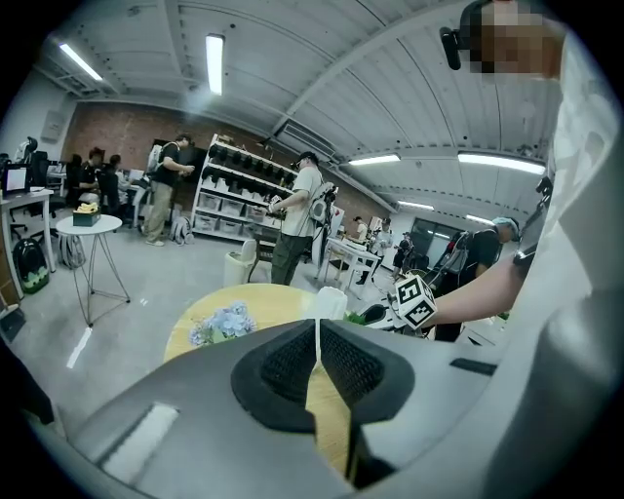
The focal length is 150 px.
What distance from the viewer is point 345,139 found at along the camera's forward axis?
275.5cm

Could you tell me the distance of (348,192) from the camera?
4395 millimetres

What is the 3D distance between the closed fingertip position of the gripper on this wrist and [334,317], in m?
0.122

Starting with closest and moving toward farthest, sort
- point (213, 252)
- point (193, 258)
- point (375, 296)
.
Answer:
point (193, 258)
point (213, 252)
point (375, 296)

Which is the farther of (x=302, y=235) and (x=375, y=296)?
(x=375, y=296)

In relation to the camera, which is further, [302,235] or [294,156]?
[294,156]

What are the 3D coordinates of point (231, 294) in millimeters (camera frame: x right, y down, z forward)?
(-271, 154, 435)

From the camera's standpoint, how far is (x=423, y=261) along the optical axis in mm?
4343

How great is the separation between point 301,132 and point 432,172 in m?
2.923

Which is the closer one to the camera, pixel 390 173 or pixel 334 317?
pixel 334 317

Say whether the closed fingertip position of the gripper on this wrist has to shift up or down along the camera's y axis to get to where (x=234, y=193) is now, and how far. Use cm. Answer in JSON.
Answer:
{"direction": "up", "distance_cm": 111.5}

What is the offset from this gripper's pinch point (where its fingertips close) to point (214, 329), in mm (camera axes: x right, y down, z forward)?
(-190, 96, 107)

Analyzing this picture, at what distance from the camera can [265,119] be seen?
256.7 cm

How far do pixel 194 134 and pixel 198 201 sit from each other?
1545 millimetres

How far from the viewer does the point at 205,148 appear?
91.19 inches

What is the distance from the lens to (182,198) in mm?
2372

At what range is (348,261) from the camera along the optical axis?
7.192 ft

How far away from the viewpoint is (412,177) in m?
3.131

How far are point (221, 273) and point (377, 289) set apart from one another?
297.6 cm

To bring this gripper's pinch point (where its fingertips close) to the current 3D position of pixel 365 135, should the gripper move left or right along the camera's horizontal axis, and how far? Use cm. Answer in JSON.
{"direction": "right", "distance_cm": 97.4}

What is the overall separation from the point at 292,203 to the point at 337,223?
3.109 m

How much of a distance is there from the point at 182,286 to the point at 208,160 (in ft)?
7.353

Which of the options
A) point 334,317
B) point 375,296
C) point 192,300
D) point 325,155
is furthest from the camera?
point 325,155

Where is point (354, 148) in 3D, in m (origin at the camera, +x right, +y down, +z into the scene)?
(0.927, -2.310, 2.994)

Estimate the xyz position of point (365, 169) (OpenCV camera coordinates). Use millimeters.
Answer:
(1422, -2217, 3745)

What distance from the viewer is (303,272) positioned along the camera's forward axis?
2.708m

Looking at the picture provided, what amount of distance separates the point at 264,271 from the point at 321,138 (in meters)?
2.952
